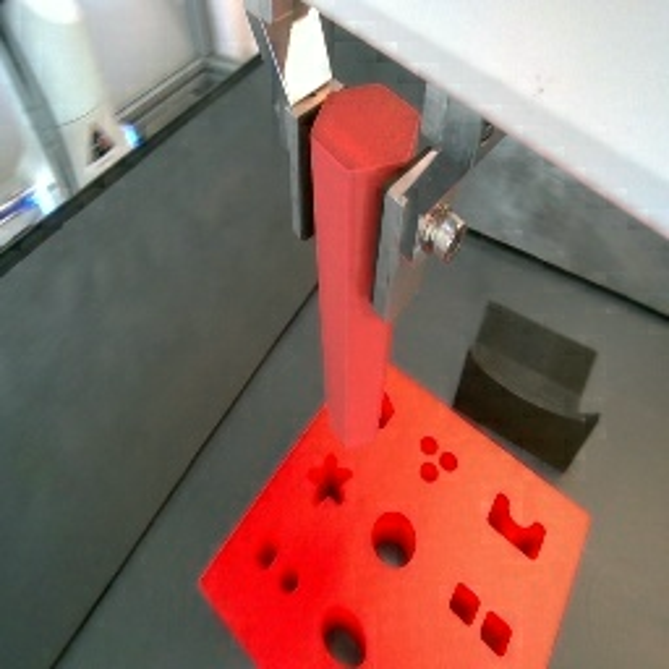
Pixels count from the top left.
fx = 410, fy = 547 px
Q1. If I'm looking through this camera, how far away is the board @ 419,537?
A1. Estimated at 333 mm.

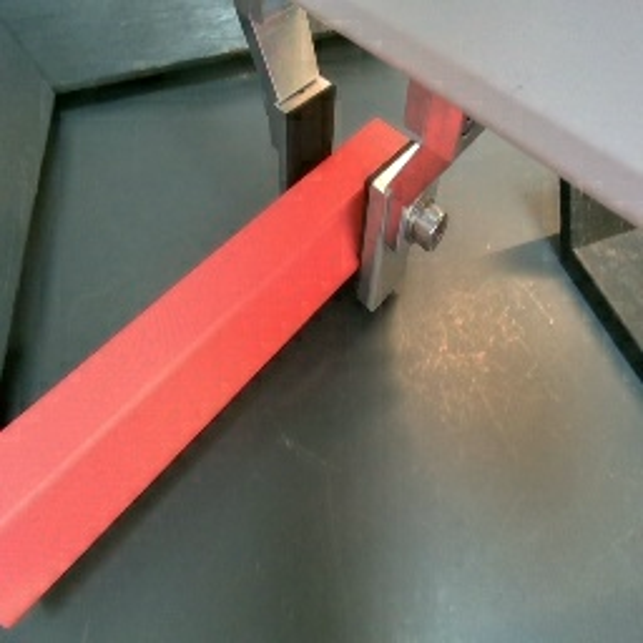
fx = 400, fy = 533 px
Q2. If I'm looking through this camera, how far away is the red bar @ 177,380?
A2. Estimated at 105 mm.

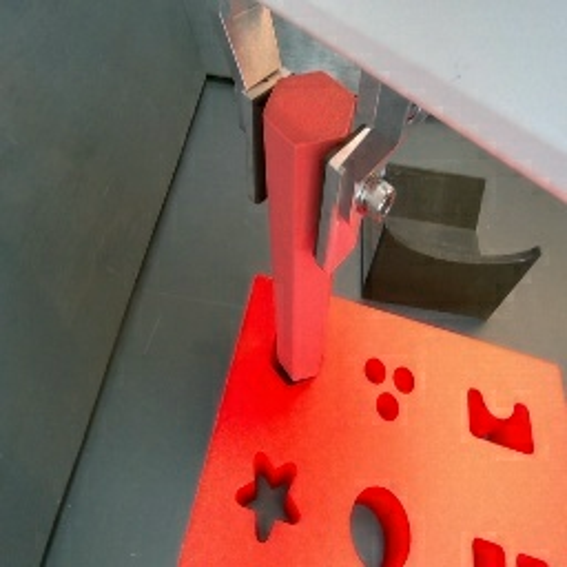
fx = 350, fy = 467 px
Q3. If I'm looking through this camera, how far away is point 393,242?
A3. Estimated at 271 mm.

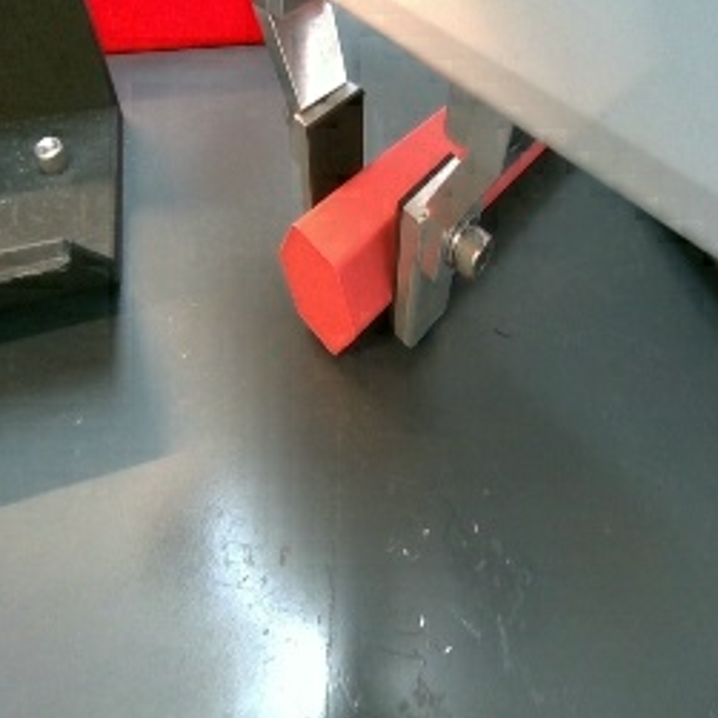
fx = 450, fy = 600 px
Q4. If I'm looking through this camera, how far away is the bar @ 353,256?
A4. Estimated at 128 mm.

